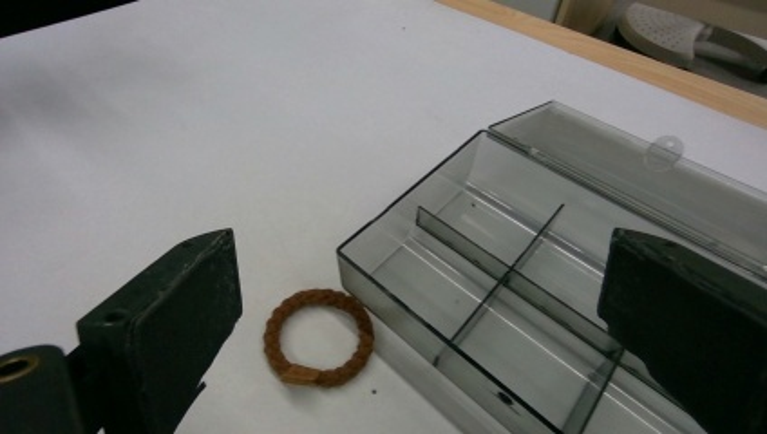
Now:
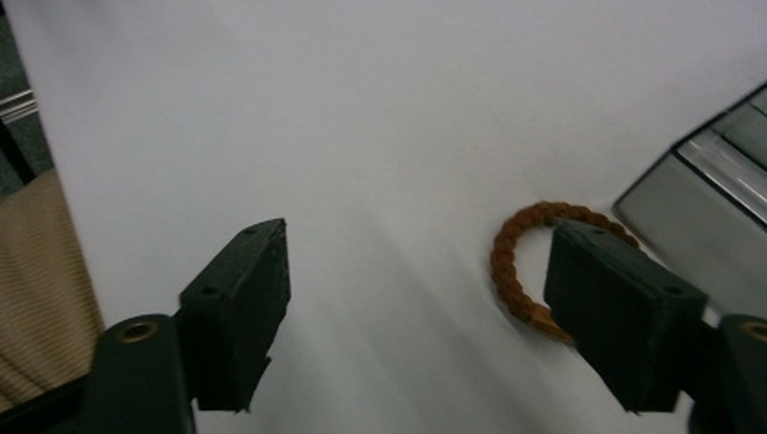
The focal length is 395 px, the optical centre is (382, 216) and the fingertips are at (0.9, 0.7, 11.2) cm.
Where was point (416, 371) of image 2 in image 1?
out of view
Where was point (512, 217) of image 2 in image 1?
[279, 306]
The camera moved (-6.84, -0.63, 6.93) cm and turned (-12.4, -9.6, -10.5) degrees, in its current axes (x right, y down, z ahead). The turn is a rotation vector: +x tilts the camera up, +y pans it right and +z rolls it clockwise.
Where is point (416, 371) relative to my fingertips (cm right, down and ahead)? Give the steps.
Match in image 1: out of view, so can't triangulate
Depth: about 12.4 cm
Right of the camera = (x - centre x) * depth / focal length = (416 - 382) * 12.4 / 395 = 1.1 cm
Down from the camera = (y - centre y) * depth / focal length = (371 - 216) * 12.4 / 395 = 4.9 cm
Offset = (right, down, depth) - fingertips = (1.1, 4.9, 12.4) - (0.9, 0.7, 11.2) = (0.2, 4.2, 1.2) cm
Would closing now pinch that exact spot? no
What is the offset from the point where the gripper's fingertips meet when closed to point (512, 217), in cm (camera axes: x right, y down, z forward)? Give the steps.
Match in image 1: (279, 306)
Lens distortion: small
Without the rotation = (279, 306) rotated by (12.4, 9.6, 10.5) degrees = (342, 205)
Shift in x = 342 - 512 = -170 px
Pixels from centre = 342 - 382 = -40 px
Depth = (focal length * move right - pixels from centre * move ahead) / shift = (395 * (-6.84) - (-40) * 6.93) / (-170) = (-2701.8 - (-277.2)) / (-170) = -2424.6 / (-170) = 14.3 cm
Right of the camera = (x - centre x) * depth / focal length = (512 - 382) * 14.3 / 395 = 4.7 cm
Down from the camera = (y - centre y) * depth / focal length = (217 - 216) * 14.3 / 395 = 0.0 cm
Offset = (right, down, depth) - fingertips = (4.7, 0.0, 14.3) - (0.9, 0.7, 11.2) = (3.8, -0.7, 3.1) cm
Would closing now pinch that exact spot? no
